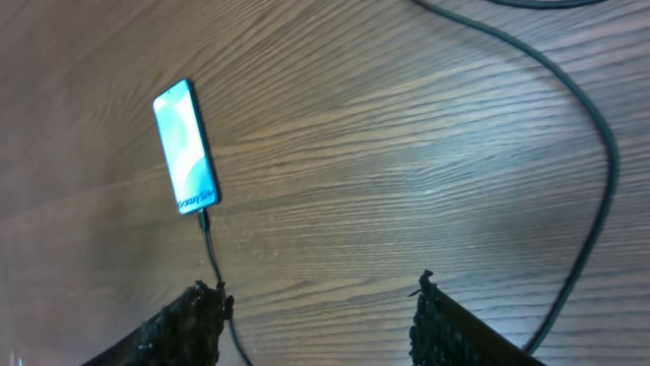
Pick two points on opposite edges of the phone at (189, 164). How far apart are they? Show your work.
Physical size ≈ 15.6 cm
Edges: (170, 87), (200, 208)
Size in the image = √((200 − 170)² + (208 − 87)²) = 125 px
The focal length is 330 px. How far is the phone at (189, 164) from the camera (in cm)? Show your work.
Distance from the camera = focal length × physical size ÷ size in the image = 330 × 15.6 ÷ 125 = 41.2 cm
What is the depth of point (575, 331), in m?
0.23
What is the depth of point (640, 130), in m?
0.21
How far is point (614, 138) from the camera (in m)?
0.21
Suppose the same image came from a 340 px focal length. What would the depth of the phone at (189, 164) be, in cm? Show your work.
Distance from the camera = focal length × physical size ÷ size in the image = 340 × 15.6 ÷ 125 = 42.4 cm
